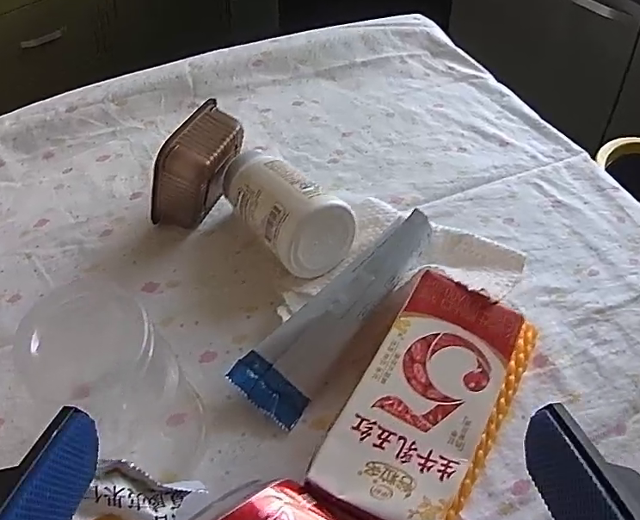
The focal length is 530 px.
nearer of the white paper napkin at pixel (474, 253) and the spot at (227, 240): the white paper napkin at pixel (474, 253)
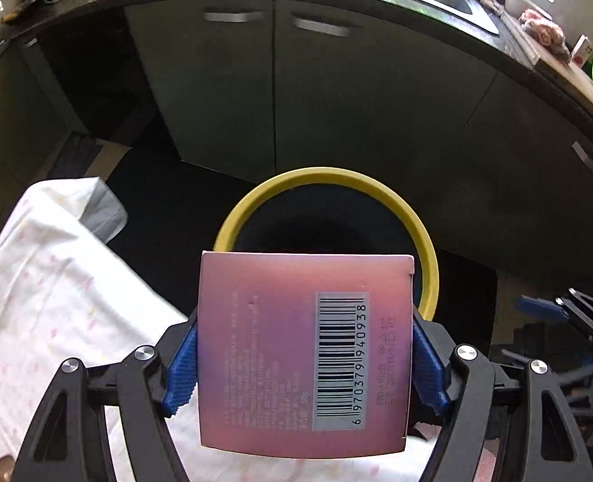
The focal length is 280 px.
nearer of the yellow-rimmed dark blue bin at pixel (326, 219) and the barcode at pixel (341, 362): the barcode
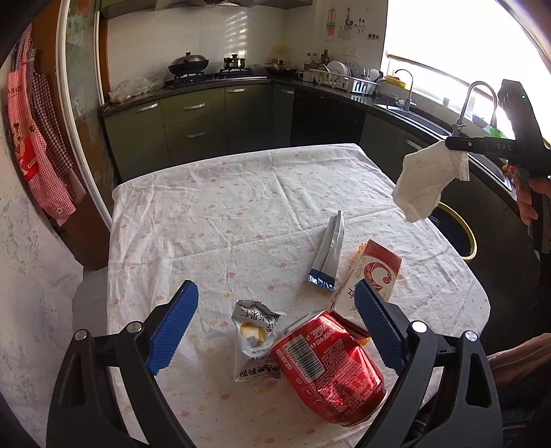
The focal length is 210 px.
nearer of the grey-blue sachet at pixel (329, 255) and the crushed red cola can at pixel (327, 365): the crushed red cola can
